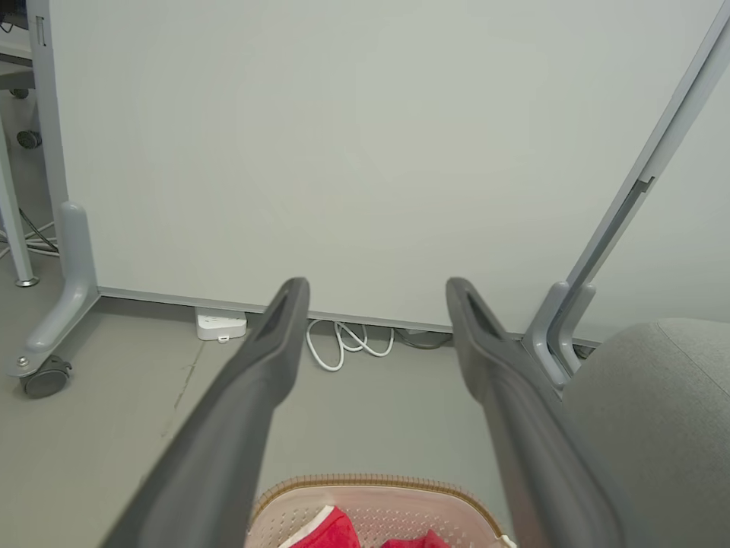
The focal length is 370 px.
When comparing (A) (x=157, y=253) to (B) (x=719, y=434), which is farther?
(A) (x=157, y=253)

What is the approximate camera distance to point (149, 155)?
58.3 cm

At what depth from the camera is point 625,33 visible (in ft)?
1.736

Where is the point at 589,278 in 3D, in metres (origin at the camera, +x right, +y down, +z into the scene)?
(0.508, 0.011, 0.805)

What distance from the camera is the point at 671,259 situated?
794mm

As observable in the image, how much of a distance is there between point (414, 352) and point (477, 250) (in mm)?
287

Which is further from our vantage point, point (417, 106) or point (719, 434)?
point (417, 106)

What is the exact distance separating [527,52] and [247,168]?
0.473 meters

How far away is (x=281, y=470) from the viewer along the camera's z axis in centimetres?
57.6

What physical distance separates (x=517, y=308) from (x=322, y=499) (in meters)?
0.588

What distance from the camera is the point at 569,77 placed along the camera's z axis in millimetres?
562

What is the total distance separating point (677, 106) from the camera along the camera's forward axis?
59.9 centimetres

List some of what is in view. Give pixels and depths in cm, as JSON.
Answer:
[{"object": "basket", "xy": [377, 486], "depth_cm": 43.5}, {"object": "red clothing", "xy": [330, 530], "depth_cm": 42.3}, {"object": "seat", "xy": [726, 425], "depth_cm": 39.5}]

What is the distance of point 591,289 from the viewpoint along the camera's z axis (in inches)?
32.25

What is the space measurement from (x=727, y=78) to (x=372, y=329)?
0.844 meters

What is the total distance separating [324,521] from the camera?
1.381ft

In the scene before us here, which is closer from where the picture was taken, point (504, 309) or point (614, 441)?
point (614, 441)

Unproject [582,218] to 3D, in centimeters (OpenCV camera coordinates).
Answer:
(43.3, -11.1, 70.8)
